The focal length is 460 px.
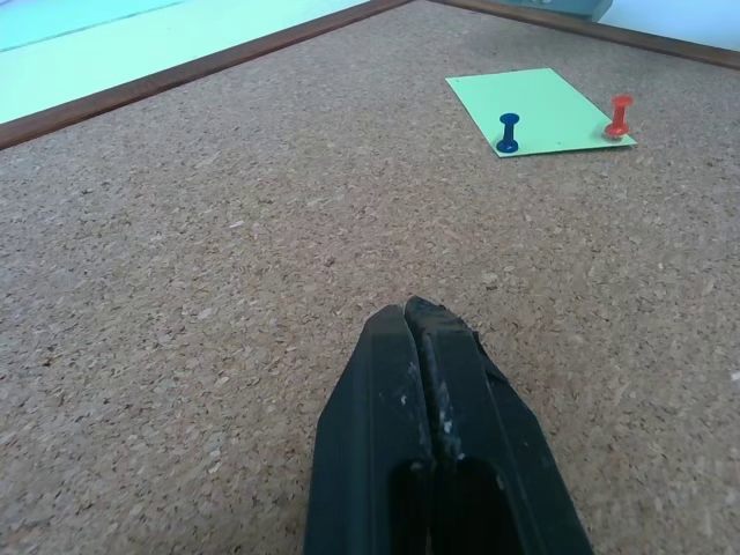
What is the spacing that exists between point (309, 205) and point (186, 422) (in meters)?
0.08

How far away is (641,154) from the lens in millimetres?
163

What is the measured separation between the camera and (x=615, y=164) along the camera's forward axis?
0.517ft

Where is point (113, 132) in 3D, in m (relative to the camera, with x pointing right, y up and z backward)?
(-0.104, 0.060, -0.183)

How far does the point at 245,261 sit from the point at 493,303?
6.8cm

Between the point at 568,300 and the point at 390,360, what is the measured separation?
0.06m

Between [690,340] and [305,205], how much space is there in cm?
11.0

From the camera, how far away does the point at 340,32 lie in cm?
26.1

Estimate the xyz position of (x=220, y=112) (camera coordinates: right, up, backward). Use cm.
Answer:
(-6.3, 7.1, -19.1)

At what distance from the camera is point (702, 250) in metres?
0.13

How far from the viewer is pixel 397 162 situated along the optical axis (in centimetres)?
16.1

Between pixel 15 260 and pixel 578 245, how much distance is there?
0.16 m

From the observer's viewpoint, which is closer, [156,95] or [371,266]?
[371,266]

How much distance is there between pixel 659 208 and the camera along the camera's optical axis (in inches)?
5.52

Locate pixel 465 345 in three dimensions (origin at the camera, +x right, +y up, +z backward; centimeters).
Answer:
(1.6, -1.1, -7.7)

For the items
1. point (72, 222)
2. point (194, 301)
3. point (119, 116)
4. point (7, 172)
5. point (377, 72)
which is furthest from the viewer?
point (377, 72)

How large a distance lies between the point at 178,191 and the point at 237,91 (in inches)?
3.07

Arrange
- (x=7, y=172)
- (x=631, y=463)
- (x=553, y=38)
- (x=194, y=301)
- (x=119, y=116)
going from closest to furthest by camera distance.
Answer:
(x=631, y=463) < (x=194, y=301) < (x=7, y=172) < (x=119, y=116) < (x=553, y=38)

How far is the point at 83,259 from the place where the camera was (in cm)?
13.0

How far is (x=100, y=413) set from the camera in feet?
0.32

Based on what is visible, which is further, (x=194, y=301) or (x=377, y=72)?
(x=377, y=72)

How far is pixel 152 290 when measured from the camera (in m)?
0.12

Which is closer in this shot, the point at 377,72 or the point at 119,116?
the point at 119,116
